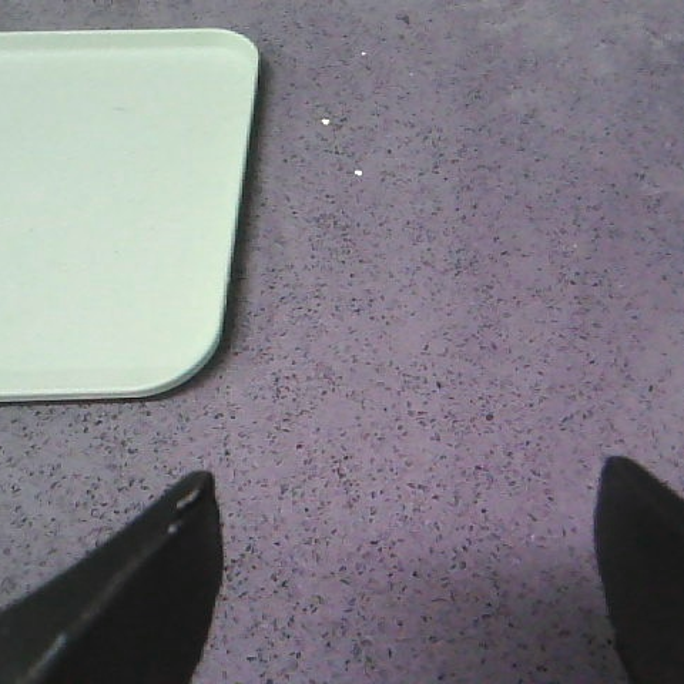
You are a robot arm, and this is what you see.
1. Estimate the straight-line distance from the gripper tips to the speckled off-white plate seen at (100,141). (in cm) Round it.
Roughly 37 cm.
